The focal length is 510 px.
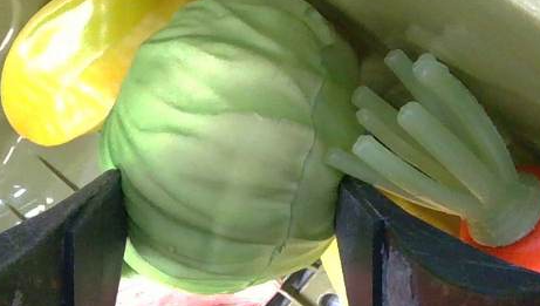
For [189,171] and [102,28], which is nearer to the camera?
[189,171]

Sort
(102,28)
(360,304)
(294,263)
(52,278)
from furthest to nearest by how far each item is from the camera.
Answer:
(102,28) → (294,263) → (360,304) → (52,278)

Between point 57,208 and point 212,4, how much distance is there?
0.228ft

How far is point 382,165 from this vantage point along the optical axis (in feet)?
0.413

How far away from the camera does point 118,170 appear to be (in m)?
0.138

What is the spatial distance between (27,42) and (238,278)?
11.9 centimetres

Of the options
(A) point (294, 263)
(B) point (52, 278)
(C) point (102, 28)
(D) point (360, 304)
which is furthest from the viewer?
(C) point (102, 28)

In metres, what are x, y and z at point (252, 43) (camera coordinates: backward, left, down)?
(-0.131, 0.005, -0.028)

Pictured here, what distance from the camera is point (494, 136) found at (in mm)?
121

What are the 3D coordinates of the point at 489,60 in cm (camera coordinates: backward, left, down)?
(-9.3, -4.0, -1.7)

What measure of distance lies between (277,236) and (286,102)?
3.4 cm

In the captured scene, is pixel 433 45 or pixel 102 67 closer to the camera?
pixel 433 45

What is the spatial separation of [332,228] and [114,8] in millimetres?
109

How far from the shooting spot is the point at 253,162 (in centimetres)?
12.5

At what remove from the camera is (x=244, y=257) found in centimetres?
13.3

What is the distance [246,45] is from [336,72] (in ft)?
0.084

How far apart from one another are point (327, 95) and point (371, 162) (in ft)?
0.068

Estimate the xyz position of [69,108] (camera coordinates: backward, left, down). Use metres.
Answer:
(-0.189, 0.076, -0.017)

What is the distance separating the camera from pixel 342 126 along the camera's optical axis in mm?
133

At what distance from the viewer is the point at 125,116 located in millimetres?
135

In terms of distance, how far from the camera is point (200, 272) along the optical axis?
0.448 ft

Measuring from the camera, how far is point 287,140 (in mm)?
125

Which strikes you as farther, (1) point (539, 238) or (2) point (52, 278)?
(1) point (539, 238)
